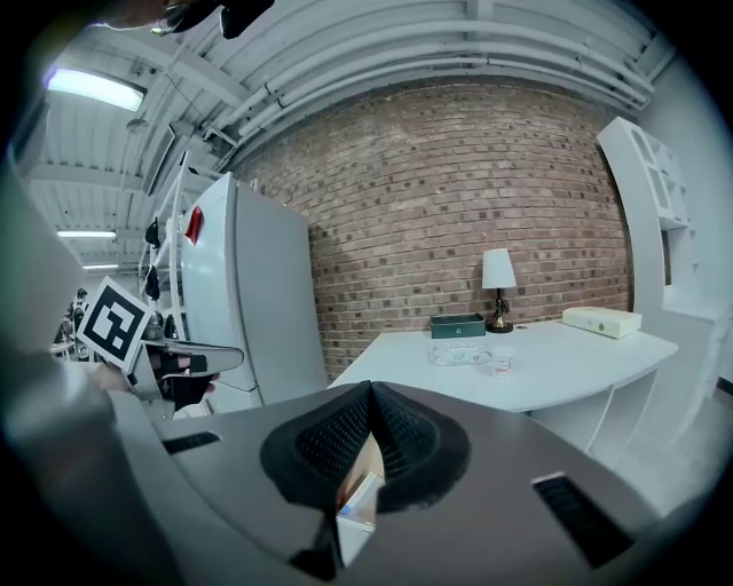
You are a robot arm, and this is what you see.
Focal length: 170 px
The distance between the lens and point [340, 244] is 1076 millimeters.
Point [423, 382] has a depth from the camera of 451 millimeters.
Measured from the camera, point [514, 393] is 310 millimeters away.
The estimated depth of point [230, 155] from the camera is 1257 millimeters.
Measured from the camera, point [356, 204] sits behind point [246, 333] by 427 millimeters.
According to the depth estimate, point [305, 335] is 964 millimeters from the camera.
